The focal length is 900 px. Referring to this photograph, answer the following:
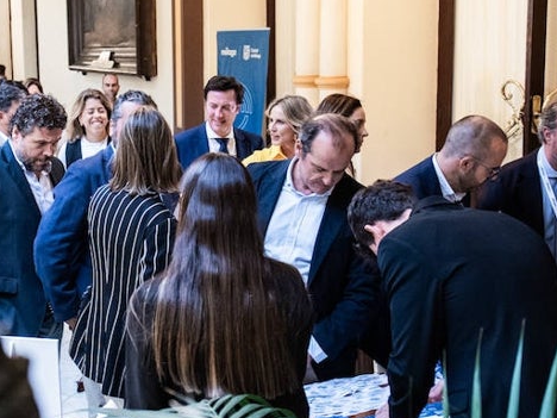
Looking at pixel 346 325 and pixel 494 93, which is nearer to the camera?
pixel 346 325

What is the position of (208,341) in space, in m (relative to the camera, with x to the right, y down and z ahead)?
(-0.17, 0.32, 2.17)

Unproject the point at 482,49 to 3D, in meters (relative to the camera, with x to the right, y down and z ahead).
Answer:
(1.44, -1.15, 6.62)

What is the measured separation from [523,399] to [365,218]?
76cm

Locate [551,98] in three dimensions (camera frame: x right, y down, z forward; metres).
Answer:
(1.51, -0.62, 5.22)

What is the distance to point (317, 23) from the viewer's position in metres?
7.16

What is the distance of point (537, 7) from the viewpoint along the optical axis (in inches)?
190

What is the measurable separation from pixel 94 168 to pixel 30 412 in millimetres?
3388

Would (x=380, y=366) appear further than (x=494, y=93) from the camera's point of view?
No

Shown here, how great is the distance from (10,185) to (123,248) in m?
0.94

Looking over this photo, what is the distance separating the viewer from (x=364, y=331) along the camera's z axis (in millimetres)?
3602

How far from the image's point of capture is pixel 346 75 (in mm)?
6939

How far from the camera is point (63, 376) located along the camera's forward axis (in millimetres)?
5167

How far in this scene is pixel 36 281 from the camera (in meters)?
4.00

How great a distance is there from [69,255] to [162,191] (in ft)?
2.17

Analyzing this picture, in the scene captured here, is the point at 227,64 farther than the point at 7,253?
Yes

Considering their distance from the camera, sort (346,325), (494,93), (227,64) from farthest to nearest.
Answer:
(227,64)
(494,93)
(346,325)

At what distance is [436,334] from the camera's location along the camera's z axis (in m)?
2.52

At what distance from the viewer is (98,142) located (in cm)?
534

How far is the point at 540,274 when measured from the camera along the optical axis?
246 centimetres

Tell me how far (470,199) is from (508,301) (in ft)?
11.1

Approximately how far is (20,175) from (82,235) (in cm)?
45

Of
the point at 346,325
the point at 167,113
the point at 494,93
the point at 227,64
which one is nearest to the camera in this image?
the point at 346,325
